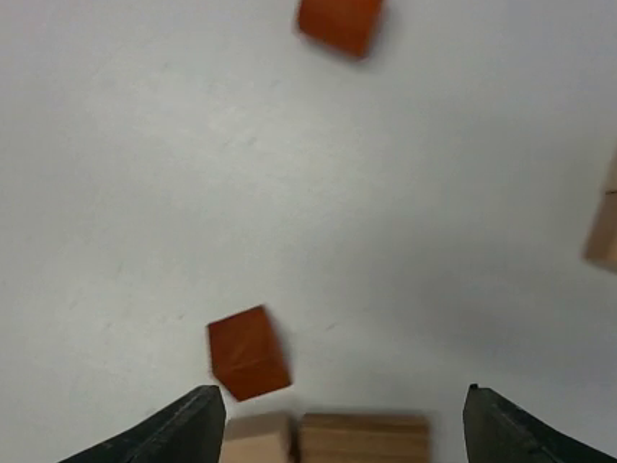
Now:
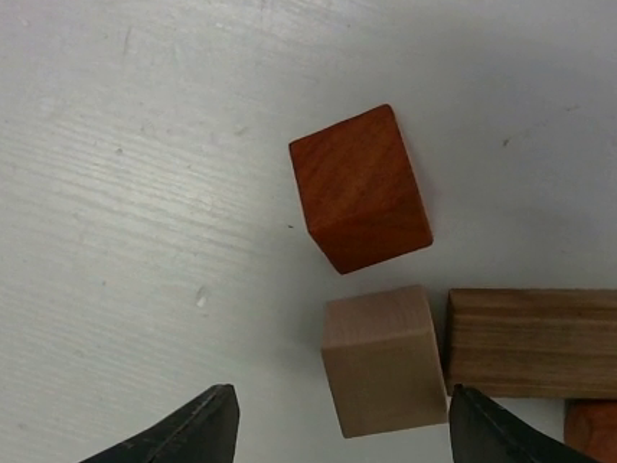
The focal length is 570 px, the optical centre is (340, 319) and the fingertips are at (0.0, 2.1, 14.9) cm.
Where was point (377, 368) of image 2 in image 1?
[246, 457]
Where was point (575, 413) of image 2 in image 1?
out of view
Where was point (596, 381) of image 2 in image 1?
out of view
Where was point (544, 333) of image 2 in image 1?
[358, 441]
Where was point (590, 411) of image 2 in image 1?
out of view
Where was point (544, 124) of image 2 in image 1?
[350, 318]
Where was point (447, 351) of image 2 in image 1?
[297, 451]
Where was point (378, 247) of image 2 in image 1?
[256, 385]
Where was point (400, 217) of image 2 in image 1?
[265, 368]
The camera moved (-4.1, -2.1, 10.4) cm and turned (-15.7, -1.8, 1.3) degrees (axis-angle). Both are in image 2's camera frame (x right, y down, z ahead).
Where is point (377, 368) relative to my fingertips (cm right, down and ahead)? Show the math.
Match in image 1: (246, 457)
Lens distortion: small
Corrected for the turn = (246, 457) rotated by (15.7, 1.8, -1.3) degrees = (268, 300)
Disparity in x = 268 - 377 = -109 px
Pixels from centre = 268 - 340 = -72 px
Depth = (focal length * move right - pixels from centre * move ahead) / disparity = (570 * (-4.1) - (-72) * 10.4) / (-109) = (-2337 - (-748.8)) / (-109) = -1588.2 / (-109) = 14.6 cm
Right of the camera = (x - centre x) * depth / focal length = (377 - 340) * 14.6 / 570 = 0.9 cm
Down from the camera = (y - centre y) * depth / focal length = (368 - 319) * 14.6 / 570 = 1.3 cm
Offset = (right, down, depth) - fingertips = (0.9, 1.3, 14.6) - (0.0, 2.1, 14.9) = (0.9, -0.8, -0.3) cm
Between the fingers? yes
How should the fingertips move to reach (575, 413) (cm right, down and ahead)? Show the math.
Match in image 1: out of view, so can't triangulate
Depth by eye ≈ 17.3 cm
Right of the camera = (x - centre x) * depth / focal length = (575 - 340) * 17.3 / 570 = 7.1 cm
Down from the camera = (y - centre y) * depth / focal length = (413 - 319) * 17.3 / 570 = 2.9 cm
Offset = (right, down, depth) - fingertips = (7.1, 2.9, 17.3) - (0.0, 2.1, 14.9) = (7.1, 0.8, 2.4) cm
Between the fingers? no
